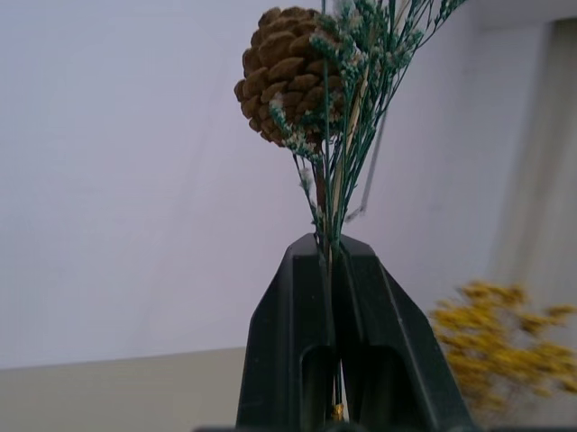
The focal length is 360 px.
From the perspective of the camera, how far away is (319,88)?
0.095 metres

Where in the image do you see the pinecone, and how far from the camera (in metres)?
[289,77], 0.097 metres

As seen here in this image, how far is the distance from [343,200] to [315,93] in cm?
3.0

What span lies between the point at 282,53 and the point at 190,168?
57.5cm

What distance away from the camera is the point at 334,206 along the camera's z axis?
0.298 feet

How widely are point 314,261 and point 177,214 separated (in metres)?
0.610

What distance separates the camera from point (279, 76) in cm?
9.7

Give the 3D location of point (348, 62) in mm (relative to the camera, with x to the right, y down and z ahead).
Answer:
(16, -40, 91)

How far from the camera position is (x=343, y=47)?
9.1 centimetres

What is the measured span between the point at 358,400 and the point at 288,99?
7.5cm

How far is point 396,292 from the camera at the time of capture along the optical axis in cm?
7.0

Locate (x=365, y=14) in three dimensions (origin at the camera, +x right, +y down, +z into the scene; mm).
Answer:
(20, -53, 91)

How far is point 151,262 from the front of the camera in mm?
625

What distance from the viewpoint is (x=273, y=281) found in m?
0.075

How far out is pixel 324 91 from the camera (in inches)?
3.69
